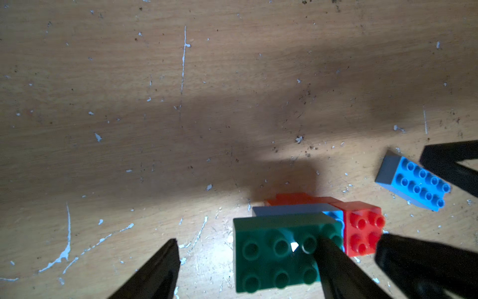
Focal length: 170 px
- Claim one: the light blue brick at (402, 177) sits left of the green brick at (268, 266). Claim two: the light blue brick at (402, 177) sits right of the green brick at (268, 266). Which claim is false, the second claim or the first claim? Return JSON.
- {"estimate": "the first claim"}
- Does a leftward nudge carry the light blue brick at (402, 177) toward the centre or away from the centre of the image? Return JSON.
- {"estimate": "toward the centre"}
